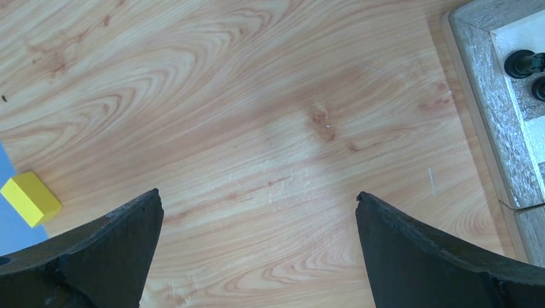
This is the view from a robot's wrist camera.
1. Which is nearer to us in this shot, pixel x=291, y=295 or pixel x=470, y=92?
pixel x=470, y=92
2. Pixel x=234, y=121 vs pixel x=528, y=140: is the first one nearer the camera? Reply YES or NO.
NO
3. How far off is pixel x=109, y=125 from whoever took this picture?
I'd estimate 31.8 cm.
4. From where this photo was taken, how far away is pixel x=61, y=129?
It's about 33.1 cm away.
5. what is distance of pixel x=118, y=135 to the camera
That's 31.9 cm.
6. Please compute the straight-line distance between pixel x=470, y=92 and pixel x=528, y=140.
It's about 4.8 cm.
